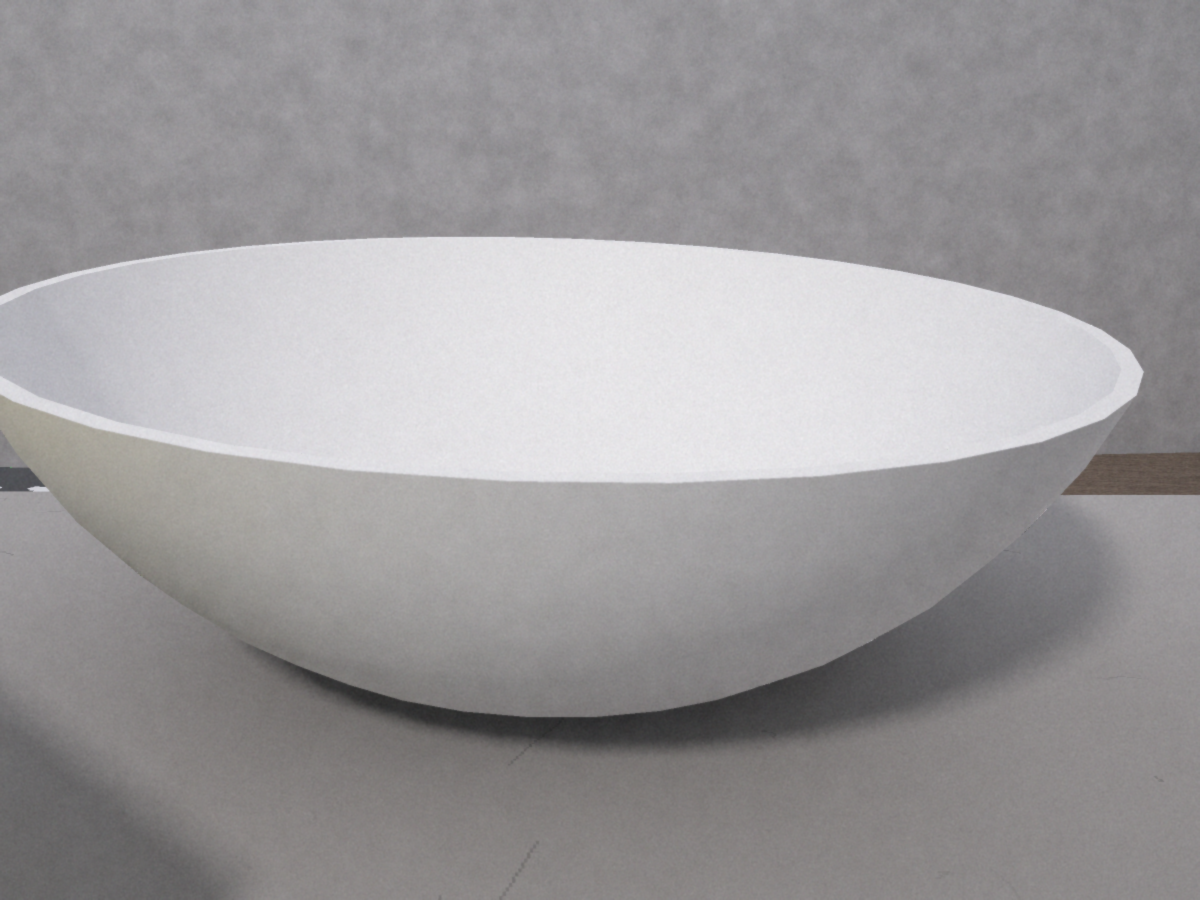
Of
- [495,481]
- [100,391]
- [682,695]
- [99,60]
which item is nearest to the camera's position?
[495,481]

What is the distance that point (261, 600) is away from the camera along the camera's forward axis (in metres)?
0.145

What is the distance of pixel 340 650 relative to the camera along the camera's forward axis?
0.151 metres

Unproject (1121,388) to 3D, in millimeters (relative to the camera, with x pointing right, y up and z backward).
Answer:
(71, 8, -168)

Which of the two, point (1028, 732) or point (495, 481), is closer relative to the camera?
point (495, 481)

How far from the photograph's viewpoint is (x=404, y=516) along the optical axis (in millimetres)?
126

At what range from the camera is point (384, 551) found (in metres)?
0.130

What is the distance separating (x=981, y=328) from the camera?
9.42 inches

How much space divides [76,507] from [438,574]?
0.182ft

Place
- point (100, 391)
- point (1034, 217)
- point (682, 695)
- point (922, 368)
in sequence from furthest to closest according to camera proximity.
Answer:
point (1034, 217) > point (922, 368) > point (100, 391) > point (682, 695)

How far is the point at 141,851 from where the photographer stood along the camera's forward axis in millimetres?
150

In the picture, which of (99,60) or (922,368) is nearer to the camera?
(922,368)

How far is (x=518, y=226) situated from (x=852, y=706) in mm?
2390

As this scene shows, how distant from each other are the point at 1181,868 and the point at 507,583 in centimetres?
9.4

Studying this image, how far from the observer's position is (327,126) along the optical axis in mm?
2397

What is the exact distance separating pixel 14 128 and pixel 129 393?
7.823 feet

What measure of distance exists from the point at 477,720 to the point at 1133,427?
9.898ft

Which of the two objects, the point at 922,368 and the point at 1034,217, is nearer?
the point at 922,368

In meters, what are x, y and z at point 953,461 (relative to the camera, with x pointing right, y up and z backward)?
(0.038, -0.001, -0.133)

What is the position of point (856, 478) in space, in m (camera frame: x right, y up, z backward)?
(0.027, -0.003, -0.129)

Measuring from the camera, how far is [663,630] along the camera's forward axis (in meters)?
0.140

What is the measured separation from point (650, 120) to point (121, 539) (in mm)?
2452

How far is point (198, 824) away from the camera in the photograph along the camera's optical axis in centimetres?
15.6
